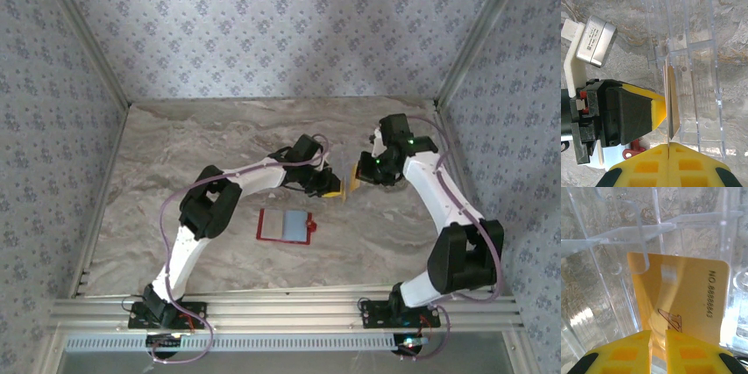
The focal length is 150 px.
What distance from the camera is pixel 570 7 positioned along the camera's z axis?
305 mm

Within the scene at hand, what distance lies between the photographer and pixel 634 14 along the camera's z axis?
24.8 centimetres

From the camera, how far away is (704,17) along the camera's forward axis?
0.201 meters

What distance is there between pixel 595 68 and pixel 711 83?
219mm

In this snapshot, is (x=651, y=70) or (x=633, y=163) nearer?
(x=633, y=163)

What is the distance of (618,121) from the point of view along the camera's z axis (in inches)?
6.48

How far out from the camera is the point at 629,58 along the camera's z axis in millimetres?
265

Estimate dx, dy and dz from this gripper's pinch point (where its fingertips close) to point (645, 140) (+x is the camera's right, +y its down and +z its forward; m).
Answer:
(-0.025, 0.050, 0.185)

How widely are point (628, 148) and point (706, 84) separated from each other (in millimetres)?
177

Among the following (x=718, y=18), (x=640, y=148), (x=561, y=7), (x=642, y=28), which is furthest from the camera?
(x=561, y=7)

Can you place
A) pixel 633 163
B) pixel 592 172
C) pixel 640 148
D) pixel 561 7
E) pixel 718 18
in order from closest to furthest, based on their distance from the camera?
pixel 633 163 < pixel 718 18 < pixel 640 148 < pixel 561 7 < pixel 592 172

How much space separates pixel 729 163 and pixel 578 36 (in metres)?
0.249

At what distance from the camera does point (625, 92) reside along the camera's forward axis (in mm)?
156

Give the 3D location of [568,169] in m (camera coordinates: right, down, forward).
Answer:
(-0.213, 0.190, 0.395)

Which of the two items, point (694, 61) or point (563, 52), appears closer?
point (694, 61)

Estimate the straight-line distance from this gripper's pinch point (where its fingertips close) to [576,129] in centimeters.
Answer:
8.3

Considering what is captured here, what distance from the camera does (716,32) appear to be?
0.198 metres

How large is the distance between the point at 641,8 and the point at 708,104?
0.182 m

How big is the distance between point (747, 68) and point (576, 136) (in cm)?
20.6

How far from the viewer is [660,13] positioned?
0.228 metres

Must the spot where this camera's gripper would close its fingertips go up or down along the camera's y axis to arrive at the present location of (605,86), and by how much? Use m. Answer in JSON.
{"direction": "up", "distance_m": 0.043}

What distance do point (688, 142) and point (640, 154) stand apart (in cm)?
18.2

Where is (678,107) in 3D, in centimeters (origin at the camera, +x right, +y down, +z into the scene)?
(3.9, 2.2, 23.8)

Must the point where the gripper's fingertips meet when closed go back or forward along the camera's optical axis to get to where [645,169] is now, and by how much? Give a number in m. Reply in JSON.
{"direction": "back", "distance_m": 0.021}

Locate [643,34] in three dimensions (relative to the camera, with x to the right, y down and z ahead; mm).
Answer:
(-17, -94, 246)

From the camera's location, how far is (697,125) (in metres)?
0.230

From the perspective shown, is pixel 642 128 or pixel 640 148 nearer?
pixel 642 128
